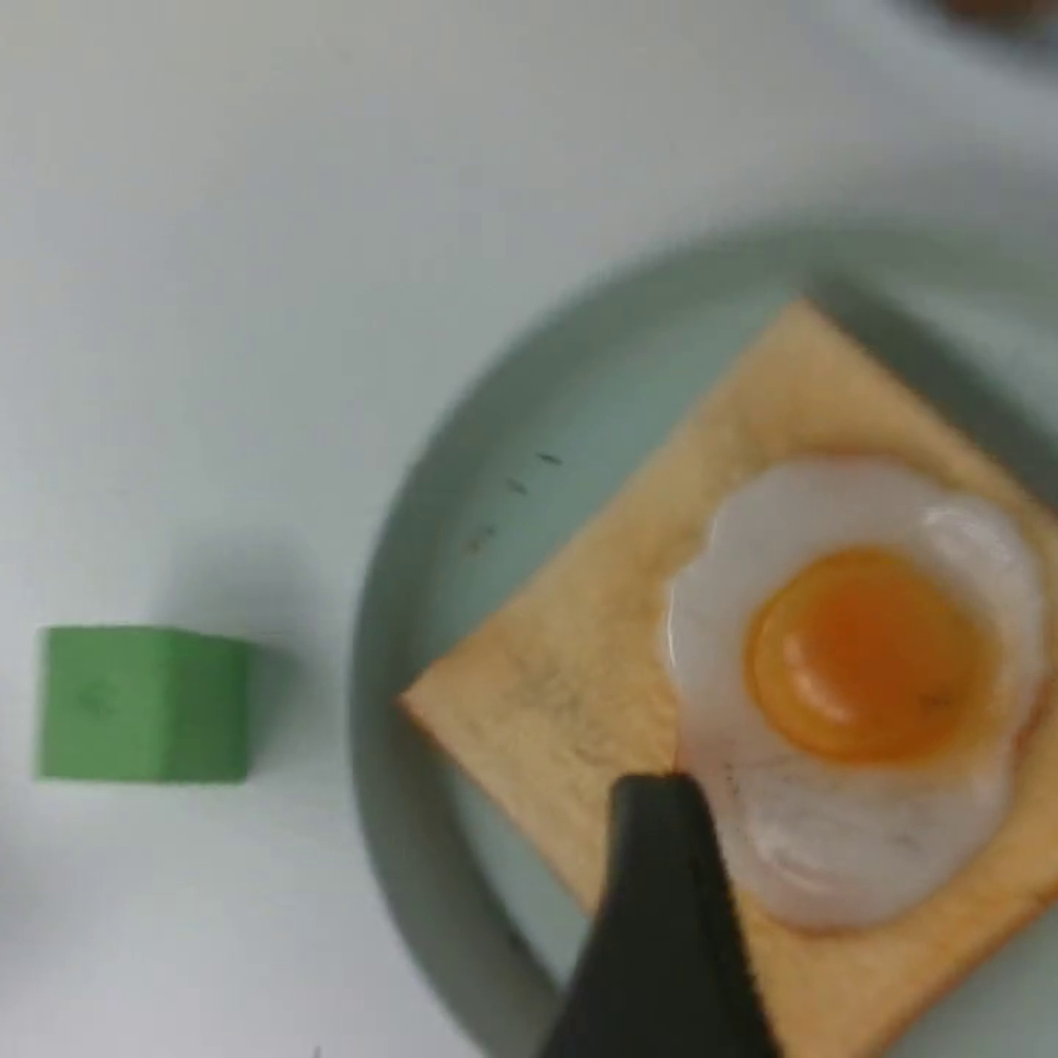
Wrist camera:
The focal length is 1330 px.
<question>Not the length, the width: how wide is the fried egg (centimeters)? Tell me briefly.</question>
<answer>Close to 6.4 cm.</answer>
<question>What's the green cube's width (centimeters)? Tell me briefly.</question>
<answer>Just about 3.3 cm.</answer>
<question>how long is the thing, the green cube
Report lengths in centimeters. Answer in a sentence.</question>
<answer>That's around 4.7 cm.</answer>
<question>the depth at the fried egg (centimeters)? Tell me briefly.</question>
<answer>About 23.9 cm.</answer>
